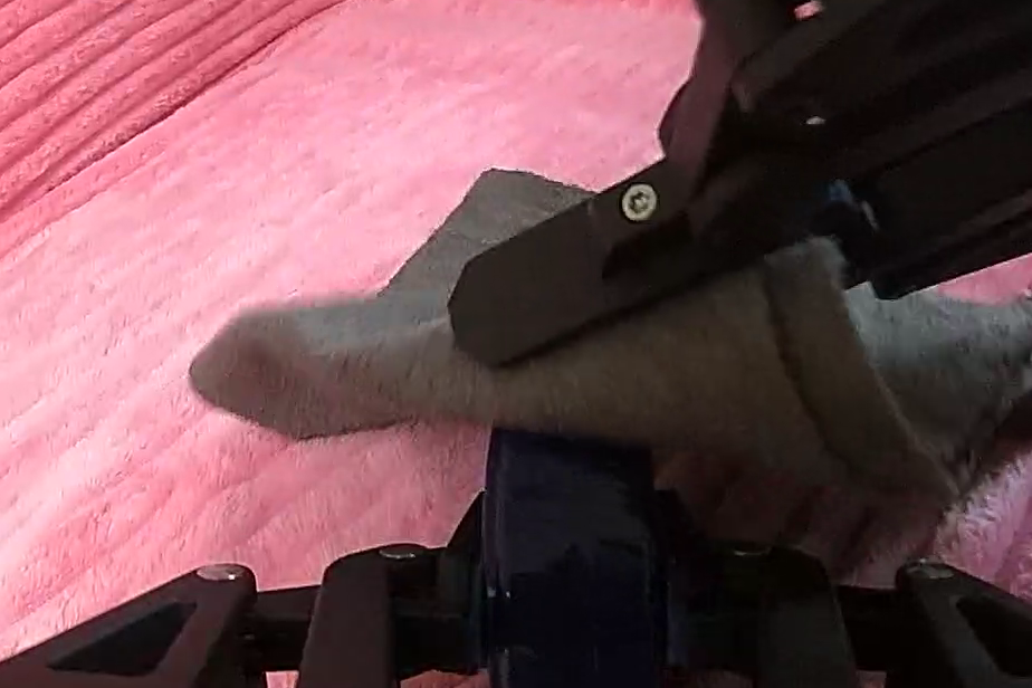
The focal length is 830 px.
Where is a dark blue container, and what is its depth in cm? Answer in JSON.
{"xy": [571, 588], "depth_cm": 10.1}
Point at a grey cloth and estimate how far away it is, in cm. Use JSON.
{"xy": [627, 353], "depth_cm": 12.0}
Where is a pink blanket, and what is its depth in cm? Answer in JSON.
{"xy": [79, 40], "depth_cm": 34.2}
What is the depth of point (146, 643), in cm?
8.0
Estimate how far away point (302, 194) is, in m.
0.31
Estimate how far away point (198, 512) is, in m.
0.19
